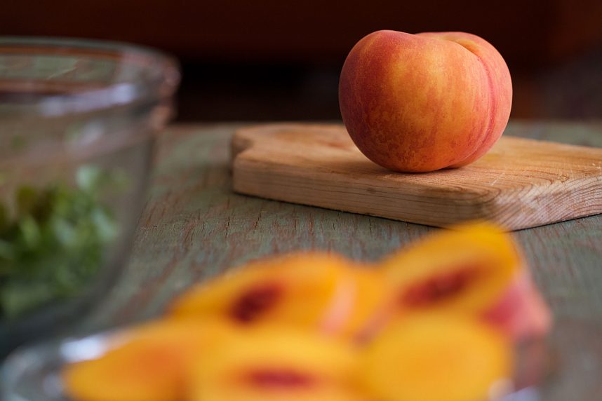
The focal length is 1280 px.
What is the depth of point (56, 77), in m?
0.51
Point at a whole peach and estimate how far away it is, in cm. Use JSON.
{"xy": [424, 99], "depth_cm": 56.3}
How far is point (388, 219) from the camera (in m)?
0.56
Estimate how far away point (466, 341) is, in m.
0.35
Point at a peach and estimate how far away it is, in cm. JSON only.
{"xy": [285, 294], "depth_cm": 37.3}
